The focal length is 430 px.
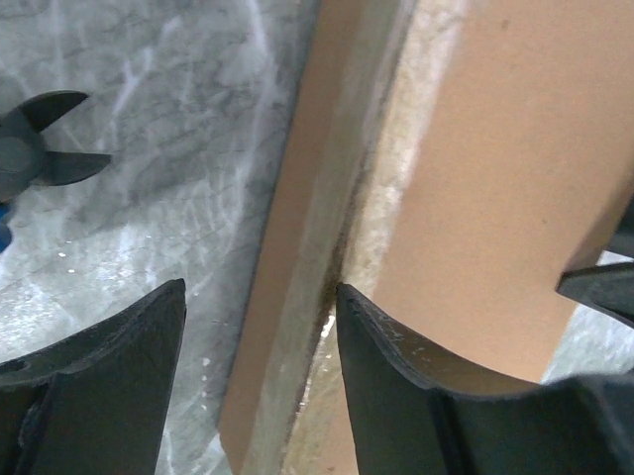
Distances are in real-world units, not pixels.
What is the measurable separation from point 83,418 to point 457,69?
0.148 meters

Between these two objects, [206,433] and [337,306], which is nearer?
[337,306]

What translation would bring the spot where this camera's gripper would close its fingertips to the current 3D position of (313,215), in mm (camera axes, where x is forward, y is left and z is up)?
(12, -18, 27)

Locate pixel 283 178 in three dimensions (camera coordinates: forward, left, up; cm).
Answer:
(18.4, 1.5, 2.5)

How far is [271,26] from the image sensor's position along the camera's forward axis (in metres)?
0.169

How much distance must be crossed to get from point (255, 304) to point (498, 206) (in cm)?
11.5

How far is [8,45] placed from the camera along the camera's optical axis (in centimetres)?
12.6

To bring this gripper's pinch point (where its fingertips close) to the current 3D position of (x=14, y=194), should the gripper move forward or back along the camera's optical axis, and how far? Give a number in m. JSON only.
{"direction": "back", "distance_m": 0.020}

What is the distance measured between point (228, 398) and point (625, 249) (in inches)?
9.93

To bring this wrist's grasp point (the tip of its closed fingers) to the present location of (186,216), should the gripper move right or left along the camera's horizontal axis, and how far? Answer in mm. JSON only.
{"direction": "left", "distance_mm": 36}

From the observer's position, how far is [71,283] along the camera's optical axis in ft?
0.536

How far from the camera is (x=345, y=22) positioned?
0.154 m

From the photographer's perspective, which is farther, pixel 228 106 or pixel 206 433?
pixel 206 433

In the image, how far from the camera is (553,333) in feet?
0.827

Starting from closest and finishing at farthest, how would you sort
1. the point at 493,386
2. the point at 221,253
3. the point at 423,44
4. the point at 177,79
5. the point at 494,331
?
the point at 493,386, the point at 423,44, the point at 177,79, the point at 221,253, the point at 494,331

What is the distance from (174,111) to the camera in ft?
0.528

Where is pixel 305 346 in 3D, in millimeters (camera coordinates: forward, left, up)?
(158, 5, -41)

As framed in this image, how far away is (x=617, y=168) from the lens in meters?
0.222

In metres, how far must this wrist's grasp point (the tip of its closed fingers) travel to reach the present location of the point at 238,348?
0.078

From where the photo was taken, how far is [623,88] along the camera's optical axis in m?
0.198

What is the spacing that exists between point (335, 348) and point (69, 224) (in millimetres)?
112

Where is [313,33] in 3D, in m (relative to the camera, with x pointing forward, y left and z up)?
(0.179, 0.002, 0.085)

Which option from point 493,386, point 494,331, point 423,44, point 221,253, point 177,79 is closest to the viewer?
point 493,386

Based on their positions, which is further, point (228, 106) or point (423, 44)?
point (228, 106)

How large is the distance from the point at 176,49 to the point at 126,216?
0.067 metres

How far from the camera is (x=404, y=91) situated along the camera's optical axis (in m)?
0.136

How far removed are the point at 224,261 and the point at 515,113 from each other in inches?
5.36
